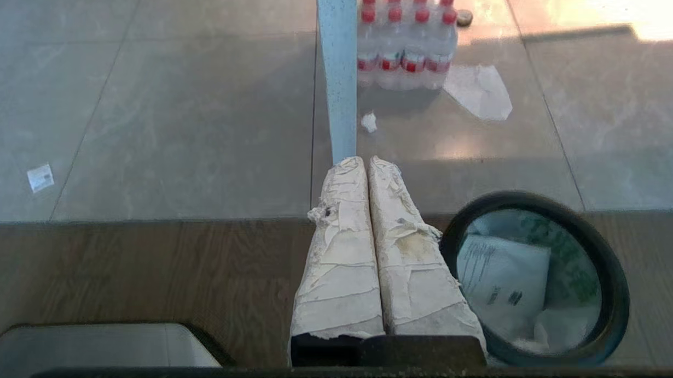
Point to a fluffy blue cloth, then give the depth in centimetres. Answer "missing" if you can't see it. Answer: missing
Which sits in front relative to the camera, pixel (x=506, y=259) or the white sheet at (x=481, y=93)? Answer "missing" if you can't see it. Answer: Pixel (x=506, y=259).
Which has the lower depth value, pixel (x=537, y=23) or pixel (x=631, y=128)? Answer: Pixel (x=631, y=128).
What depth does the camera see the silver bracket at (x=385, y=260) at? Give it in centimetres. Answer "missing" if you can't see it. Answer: missing
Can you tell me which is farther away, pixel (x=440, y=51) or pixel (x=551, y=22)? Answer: Pixel (x=551, y=22).
